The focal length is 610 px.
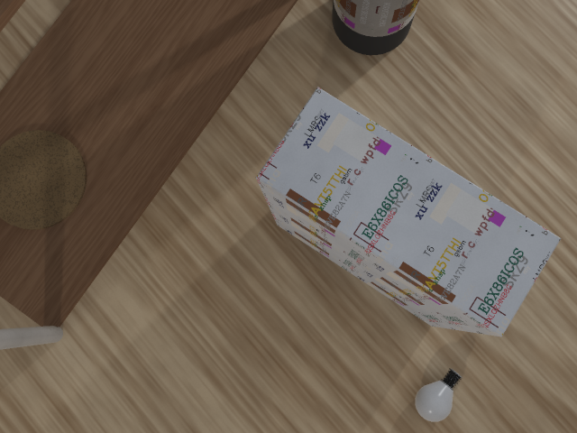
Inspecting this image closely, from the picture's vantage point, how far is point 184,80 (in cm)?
57.5

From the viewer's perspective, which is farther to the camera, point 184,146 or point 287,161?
point 184,146

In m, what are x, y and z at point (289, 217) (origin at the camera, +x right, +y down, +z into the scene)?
(0.001, 0.001, 0.437)

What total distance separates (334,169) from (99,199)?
0.29 m

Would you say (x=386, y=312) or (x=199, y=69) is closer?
(x=386, y=312)

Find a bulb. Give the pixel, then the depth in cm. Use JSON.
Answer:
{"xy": [437, 398], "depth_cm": 50.0}

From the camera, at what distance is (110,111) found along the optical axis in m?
0.57

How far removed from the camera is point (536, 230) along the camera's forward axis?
0.34 meters

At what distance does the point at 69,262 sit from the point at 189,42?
231mm

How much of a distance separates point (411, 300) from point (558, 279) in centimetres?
17.6

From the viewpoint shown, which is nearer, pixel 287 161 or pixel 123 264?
pixel 287 161

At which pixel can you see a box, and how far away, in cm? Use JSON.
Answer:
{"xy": [402, 220], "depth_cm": 34.5}

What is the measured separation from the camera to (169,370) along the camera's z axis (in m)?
0.54

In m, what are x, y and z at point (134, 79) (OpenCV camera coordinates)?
(-0.144, -0.128, 0.577)

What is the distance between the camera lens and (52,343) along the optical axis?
550mm

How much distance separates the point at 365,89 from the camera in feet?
1.88

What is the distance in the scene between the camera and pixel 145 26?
1.917 feet

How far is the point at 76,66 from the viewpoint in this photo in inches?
22.88

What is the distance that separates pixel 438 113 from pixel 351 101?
0.08m
